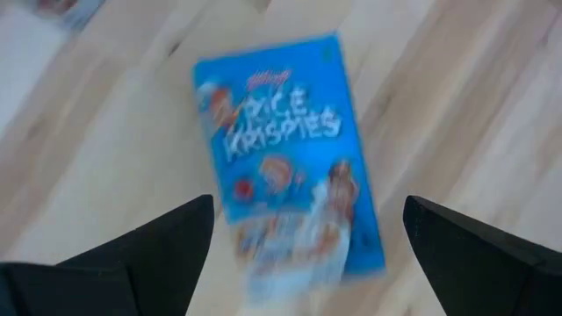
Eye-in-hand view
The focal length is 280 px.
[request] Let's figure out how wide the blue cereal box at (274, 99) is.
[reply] Approx. 7.4 cm
